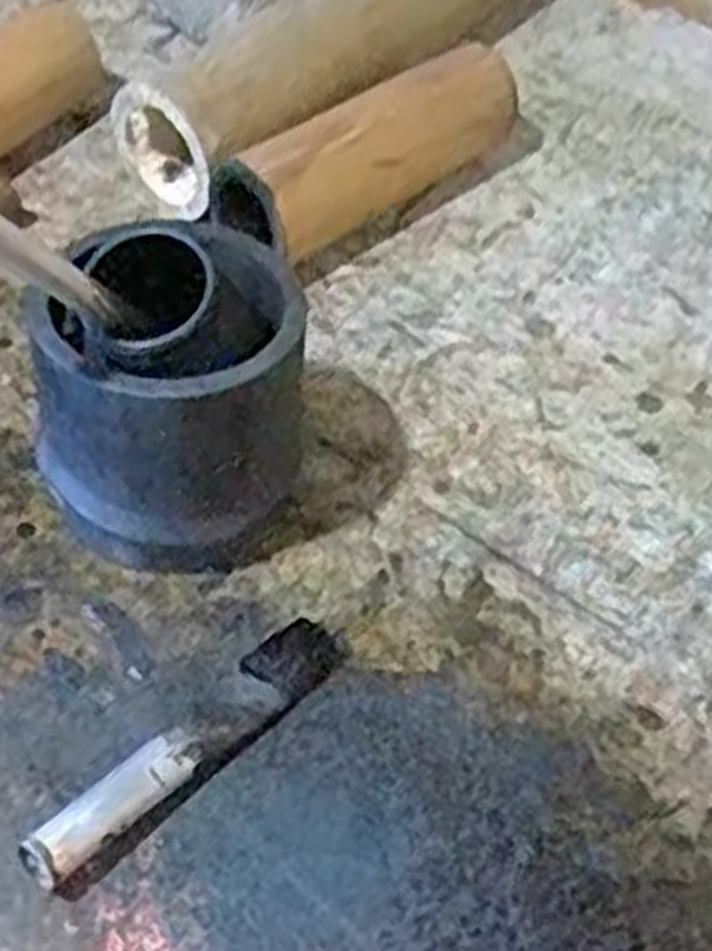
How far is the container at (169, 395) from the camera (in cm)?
45.9
